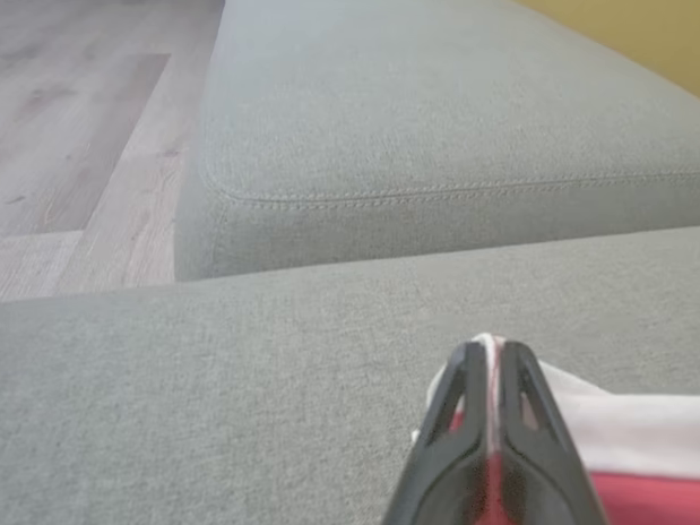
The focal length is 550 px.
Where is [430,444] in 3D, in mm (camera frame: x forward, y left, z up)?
(79, -11, -27)

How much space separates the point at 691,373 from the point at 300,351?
0.14 m

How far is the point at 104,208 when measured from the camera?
1157mm

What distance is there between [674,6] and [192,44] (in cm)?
189.1

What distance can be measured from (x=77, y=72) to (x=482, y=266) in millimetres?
1967

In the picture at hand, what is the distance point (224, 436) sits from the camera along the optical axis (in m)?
0.18

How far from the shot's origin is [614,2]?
2.707ft

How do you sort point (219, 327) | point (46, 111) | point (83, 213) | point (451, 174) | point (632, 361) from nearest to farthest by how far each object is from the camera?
point (632, 361), point (219, 327), point (451, 174), point (83, 213), point (46, 111)

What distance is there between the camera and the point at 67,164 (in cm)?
134.4

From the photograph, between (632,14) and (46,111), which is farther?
(46,111)

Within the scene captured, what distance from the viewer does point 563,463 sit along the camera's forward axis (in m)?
0.07

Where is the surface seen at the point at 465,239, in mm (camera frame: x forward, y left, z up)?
(422, -88, 18)

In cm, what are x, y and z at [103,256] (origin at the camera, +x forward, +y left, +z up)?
(101.8, 39.0, 0.6)

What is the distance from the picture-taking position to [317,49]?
25.51 inches

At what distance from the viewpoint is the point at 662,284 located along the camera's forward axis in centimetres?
23.1

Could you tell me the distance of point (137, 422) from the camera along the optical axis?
0.627 feet

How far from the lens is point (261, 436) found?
178mm

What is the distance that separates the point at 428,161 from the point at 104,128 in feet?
4.17

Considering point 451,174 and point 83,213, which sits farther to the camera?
point 83,213

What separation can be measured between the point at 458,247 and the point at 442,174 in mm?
57

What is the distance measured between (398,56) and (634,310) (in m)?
0.46

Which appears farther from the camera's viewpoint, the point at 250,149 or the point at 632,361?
the point at 250,149

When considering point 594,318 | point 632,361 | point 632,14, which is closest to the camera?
point 632,361
